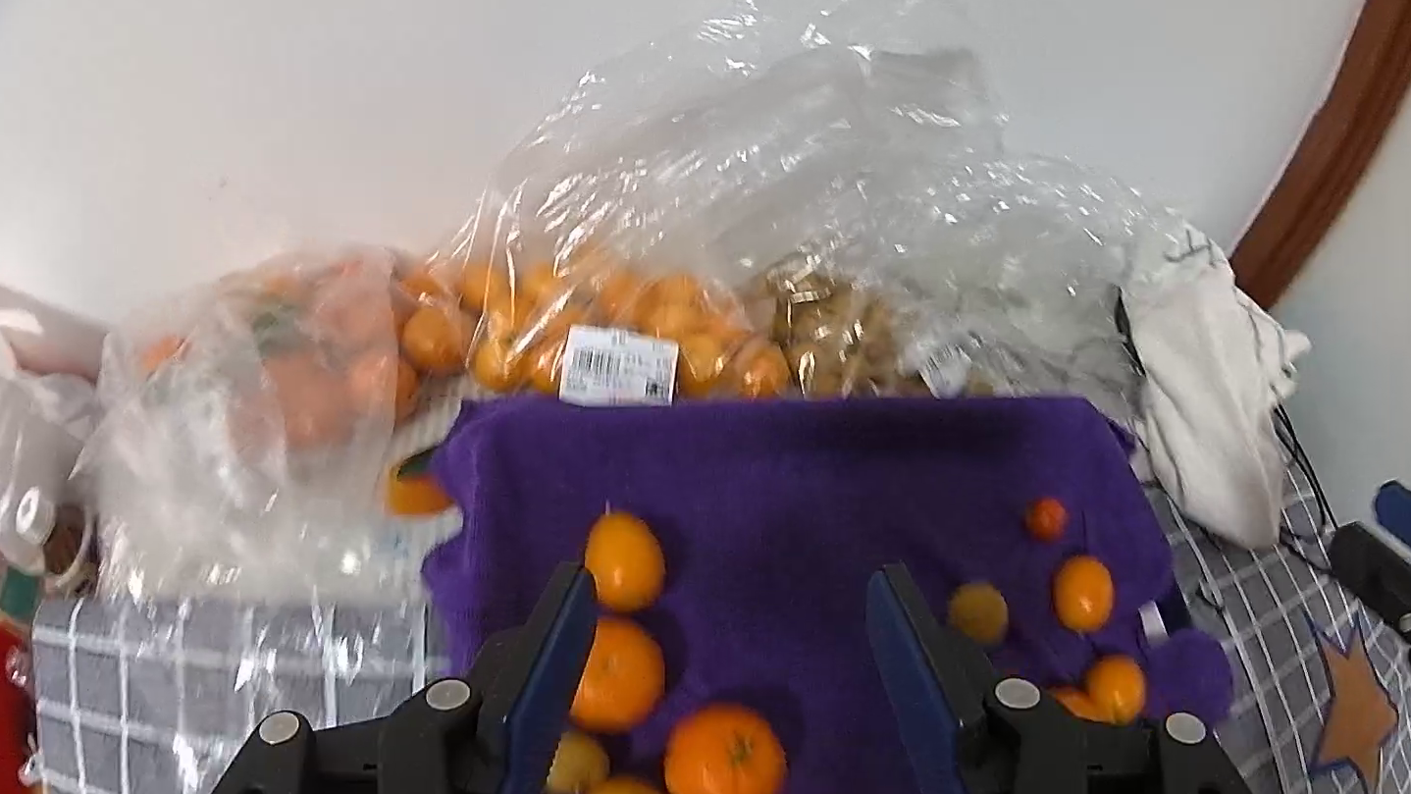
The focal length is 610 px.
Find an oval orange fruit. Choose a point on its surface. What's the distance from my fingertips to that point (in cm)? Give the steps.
Where the fingertips would meet: pixel (733, 580), depth ≈ 13.1 cm
Oval orange fruit: pixel (624, 560), depth ≈ 22.8 cm
Forward = object depth − fingertip depth = 22.8 − 13.1 = 9.7 cm
Right of the fingertips ≈ -4.2 cm
Down from the fingertips ≈ 1.9 cm
Straight-line distance = √(forward² + right² + down²) = √(9.7² + (-4.2)² + 1.9²) = 10.7 cm
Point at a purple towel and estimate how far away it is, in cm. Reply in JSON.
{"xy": [840, 476], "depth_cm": 29.4}
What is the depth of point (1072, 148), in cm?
35.0
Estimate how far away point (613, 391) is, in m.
0.291
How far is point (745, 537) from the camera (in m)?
0.269
